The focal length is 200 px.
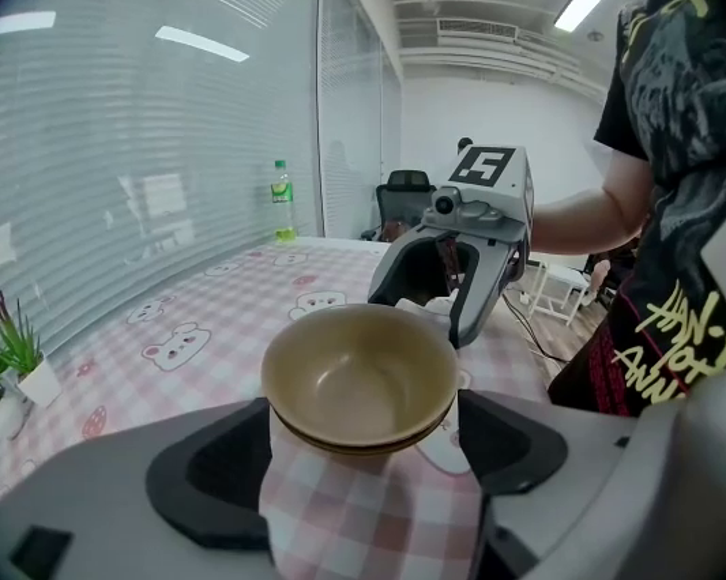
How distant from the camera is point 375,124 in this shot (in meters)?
1.403

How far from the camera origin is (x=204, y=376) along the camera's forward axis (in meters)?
0.162

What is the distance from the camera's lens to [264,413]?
7.2cm

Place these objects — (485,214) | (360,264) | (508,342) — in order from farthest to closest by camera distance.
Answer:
(360,264) → (508,342) → (485,214)

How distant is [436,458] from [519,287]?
271.0cm

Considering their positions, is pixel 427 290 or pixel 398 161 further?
pixel 398 161

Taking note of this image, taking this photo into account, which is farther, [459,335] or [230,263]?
[230,263]

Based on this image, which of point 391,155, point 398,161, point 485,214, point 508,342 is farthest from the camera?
point 398,161

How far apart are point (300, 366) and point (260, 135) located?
0.711 metres

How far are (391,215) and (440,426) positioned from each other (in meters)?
1.695

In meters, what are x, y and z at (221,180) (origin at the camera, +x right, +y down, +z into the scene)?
(-0.367, -0.287, 0.434)

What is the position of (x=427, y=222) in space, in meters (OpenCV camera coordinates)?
(0.067, -0.071, 0.205)

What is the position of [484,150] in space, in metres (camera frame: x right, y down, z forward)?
(0.119, -0.138, 0.162)

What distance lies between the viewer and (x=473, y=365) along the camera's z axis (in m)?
0.183

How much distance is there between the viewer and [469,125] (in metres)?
2.170

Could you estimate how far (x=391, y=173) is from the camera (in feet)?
5.195

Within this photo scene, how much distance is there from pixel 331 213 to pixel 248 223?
51.5 cm

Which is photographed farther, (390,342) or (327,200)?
(327,200)

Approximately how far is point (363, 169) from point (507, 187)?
4.639 feet

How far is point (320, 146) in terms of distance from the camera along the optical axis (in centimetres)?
77.4

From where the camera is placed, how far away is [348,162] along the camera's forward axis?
1.077m

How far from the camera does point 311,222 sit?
2.873 ft

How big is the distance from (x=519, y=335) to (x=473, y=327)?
0.162 meters
